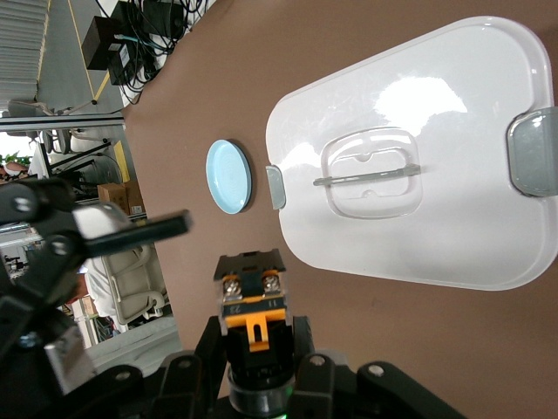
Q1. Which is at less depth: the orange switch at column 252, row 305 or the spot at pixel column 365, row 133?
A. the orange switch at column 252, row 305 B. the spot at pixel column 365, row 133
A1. A

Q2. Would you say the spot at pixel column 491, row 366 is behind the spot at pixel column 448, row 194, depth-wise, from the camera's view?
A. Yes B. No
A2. A

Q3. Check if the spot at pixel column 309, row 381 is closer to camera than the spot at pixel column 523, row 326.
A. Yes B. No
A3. A

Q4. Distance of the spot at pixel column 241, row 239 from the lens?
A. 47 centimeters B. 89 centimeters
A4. B

